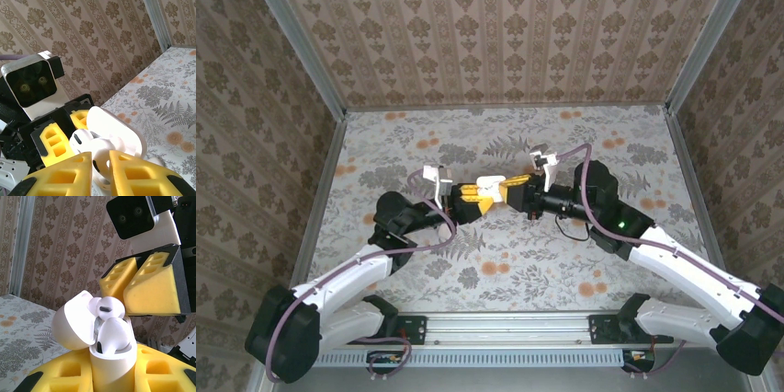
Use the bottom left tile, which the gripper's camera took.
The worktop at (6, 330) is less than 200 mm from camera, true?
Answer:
No.
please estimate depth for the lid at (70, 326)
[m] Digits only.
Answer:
0.061
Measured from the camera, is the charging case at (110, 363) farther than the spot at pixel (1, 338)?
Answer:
No.
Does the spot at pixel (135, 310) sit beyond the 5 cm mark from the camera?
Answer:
Yes.
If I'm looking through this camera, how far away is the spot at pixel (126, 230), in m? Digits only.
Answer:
0.164
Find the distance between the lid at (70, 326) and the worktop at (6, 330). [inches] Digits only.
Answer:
22.9
